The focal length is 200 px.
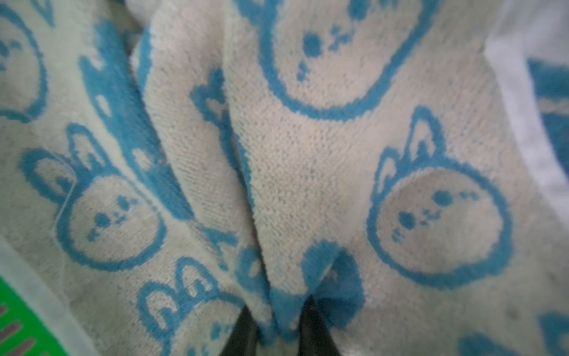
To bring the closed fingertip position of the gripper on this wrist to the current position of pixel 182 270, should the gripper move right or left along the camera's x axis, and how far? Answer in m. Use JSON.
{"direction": "left", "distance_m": 0.042}

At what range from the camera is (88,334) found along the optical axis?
0.080m

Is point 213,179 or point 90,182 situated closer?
point 213,179

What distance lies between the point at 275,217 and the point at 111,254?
78 millimetres

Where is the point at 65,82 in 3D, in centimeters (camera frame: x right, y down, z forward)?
(-8.2, -3.5, 7.7)

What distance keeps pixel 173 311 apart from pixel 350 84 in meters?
0.113

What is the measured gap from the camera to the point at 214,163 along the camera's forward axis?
0.219 feet

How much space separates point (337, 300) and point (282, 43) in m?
0.086

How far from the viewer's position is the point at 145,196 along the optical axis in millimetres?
88

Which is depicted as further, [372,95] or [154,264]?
[154,264]

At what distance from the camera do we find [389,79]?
0.062m

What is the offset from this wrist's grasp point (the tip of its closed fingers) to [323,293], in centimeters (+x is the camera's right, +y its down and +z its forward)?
(1.9, -0.9, -1.7)

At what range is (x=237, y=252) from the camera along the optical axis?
0.227 ft

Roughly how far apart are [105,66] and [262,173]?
5.9 cm

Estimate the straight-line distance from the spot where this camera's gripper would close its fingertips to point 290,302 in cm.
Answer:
2.9

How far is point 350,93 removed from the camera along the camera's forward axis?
0.200 feet

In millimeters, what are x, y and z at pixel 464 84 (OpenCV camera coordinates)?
(60, -28, 64)

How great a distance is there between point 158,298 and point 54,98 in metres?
0.089

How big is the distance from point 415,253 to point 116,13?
12.8 centimetres

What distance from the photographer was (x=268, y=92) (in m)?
0.060

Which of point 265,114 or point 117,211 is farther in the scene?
point 117,211

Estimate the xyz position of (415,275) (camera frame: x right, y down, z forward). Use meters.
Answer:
(0.052, 0.034, 0.075)

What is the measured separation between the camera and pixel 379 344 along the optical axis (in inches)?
2.99

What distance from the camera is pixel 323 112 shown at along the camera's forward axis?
61mm
